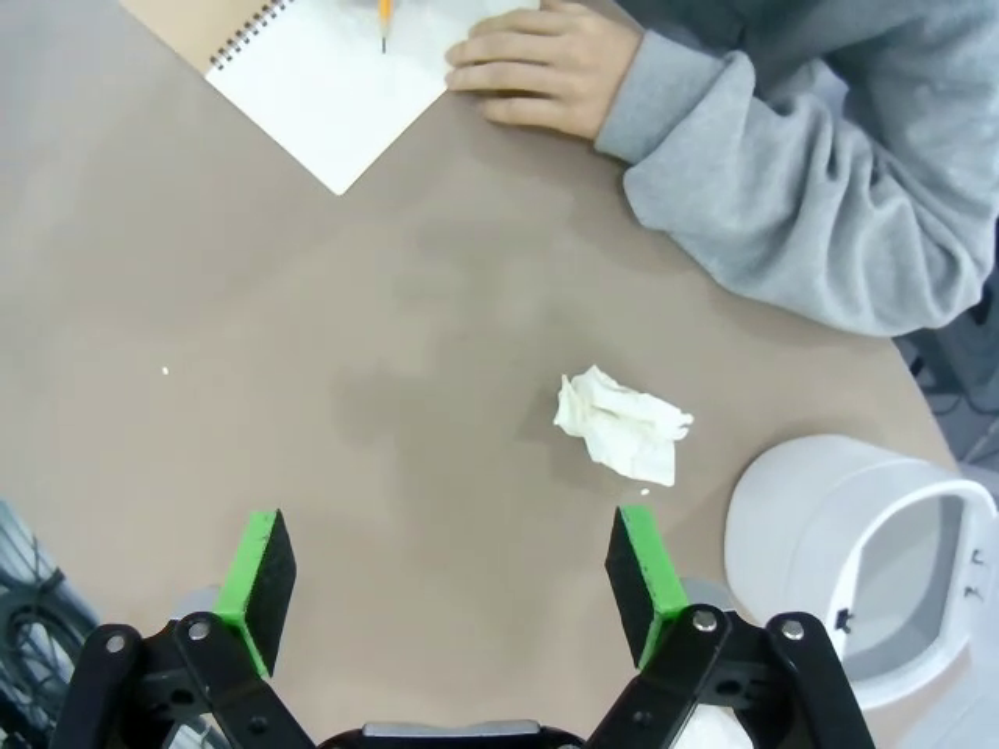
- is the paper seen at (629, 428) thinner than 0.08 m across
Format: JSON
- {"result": true}
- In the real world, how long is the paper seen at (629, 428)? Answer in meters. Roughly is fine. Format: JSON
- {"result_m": 0.08}
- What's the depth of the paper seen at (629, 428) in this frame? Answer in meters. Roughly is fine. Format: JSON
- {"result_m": 0.32}
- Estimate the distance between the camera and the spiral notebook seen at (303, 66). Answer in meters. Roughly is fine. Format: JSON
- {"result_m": 0.31}
